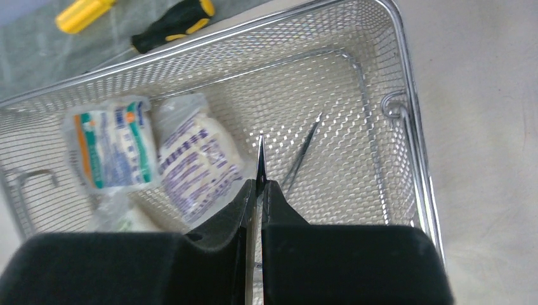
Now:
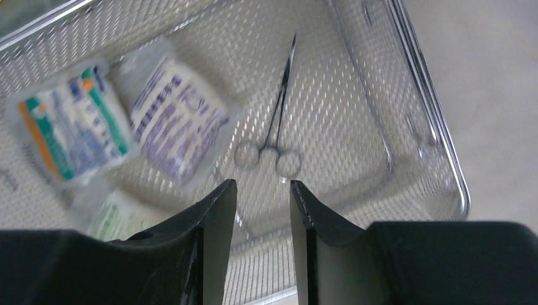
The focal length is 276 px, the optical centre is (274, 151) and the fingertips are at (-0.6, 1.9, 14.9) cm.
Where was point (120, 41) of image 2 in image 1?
[166, 82]
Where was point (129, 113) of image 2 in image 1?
[159, 147]
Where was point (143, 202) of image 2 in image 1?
[155, 224]
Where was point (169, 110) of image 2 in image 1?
[192, 157]
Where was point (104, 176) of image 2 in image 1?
[127, 195]
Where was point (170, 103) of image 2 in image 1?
[194, 151]
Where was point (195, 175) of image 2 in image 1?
[203, 215]
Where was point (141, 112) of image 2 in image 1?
[168, 150]
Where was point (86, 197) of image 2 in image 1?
[109, 206]
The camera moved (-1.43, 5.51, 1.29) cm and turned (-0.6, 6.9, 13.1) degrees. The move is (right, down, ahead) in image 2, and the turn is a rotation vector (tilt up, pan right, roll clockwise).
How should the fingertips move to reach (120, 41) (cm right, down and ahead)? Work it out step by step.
Match in image 1: (166, 82)
Lens distortion: small
Corrected for the turn = (166, 82) rotated by (0.6, -6.9, -13.1) degrees = (111, 107)
Disparity in y = 107 - 41 = 66 px
Pixels from centre = 107 - 151 = -44 px
Depth = (focal length · move down - pixels from centre · move ahead) / disparity = (276 · 5.51 - (-44) · 1.29) / 66 = (1520.76 - (-56.76)) / 66 = 1577.52 / 66 = 23.9 cm
Right of the camera ≈ -13.5 cm
Down from the camera ≈ -9.6 cm
Offset = (right, down, depth) - fingertips = (-13.5, -9.6, 23.9) - (-0.6, 1.9, 14.9) = (-12.9, -11.5, 9.0) cm
Between the fingers? no
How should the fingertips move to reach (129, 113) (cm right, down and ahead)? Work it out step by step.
Match in image 1: (159, 147)
Lens distortion: small
Corrected for the turn = (159, 147) rotated by (0.6, -6.9, -13.1) degrees = (120, 175)
Disparity in y = 175 - 113 = 62 px
Pixels from centre = 175 - 151 = 24 px
Depth = (focal length · move down - pixels from centre · move ahead) / disparity = (276 · 5.51 - 24 · 1.29) / 62 = (1520.76 - 30.96) / 62 = 1489.8 / 62 = 24.0 cm
Right of the camera = (x - centre x) · depth / focal length = (129 - 274) · 24.0 / 276 = -12.6 cm
Down from the camera = (y - centre y) · depth / focal length = (113 - 151) · 24.0 / 276 = -3.3 cm
Offset = (right, down, depth) - fingertips = (-12.6, -3.3, 24.0) - (-0.6, 1.9, 14.9) = (-12.0, -5.2, 9.1) cm
Between the fingers? no
